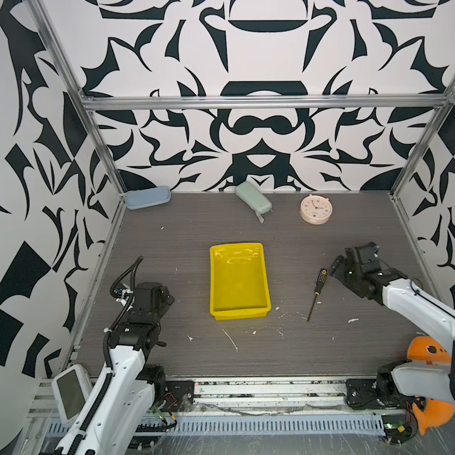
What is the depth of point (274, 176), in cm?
122.4
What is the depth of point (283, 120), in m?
1.023
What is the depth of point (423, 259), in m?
1.083
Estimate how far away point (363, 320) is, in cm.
89.1
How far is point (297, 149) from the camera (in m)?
1.130
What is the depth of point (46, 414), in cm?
73.2
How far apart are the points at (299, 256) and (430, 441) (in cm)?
58.4
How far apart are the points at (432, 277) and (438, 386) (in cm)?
60.7
